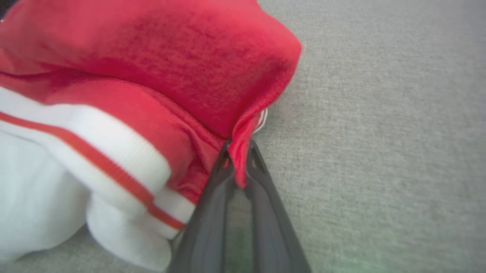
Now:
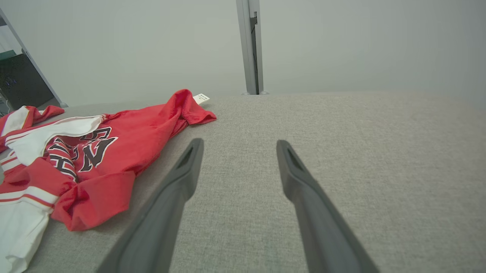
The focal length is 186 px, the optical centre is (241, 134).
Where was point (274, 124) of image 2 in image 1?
[354, 36]
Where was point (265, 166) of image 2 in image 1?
[353, 117]
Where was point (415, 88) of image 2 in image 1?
out of view
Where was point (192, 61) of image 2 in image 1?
out of view
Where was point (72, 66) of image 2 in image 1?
out of view
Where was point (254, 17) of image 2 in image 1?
out of view
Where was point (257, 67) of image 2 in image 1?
out of view
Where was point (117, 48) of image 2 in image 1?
out of view
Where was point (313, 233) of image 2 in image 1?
on the gripper
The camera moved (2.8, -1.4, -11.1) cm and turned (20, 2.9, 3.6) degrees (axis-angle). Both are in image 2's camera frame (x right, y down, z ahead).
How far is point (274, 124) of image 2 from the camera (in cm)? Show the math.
Match in image 1: (354, 36)
Lens distortion: small
Corrected for the turn = (354, 36) rotated by (-20, -2.9, -3.6) degrees = (326, 105)
Shift in x = 326 - 274 = 52 px
Pixels from centre = 326 - 241 = 85 px
Depth = (focal length × move right - pixels from centre × move ahead) / shift = (186 × 2.8 - 85 × (-11.1)) / 52 = (520.8 - (-943.5)) / 52 = 1464.3 / 52 = 28.2 cm
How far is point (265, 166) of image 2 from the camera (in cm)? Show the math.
Match in image 1: (353, 117)
Lens distortion: small
Corrected for the turn = (353, 117) rotated by (-20, -2.9, -3.6) degrees = (344, 176)
Shift in x = 344 - 265 = 79 px
Pixels from centre = 344 - 241 = 103 px
Depth = (focal length × move right - pixels from centre × move ahead) / shift = (186 × 2.8 - 103 × (-11.1)) / 79 = (520.8 - (-1143.3)) / 79 = 1664.1 / 79 = 21.1 cm
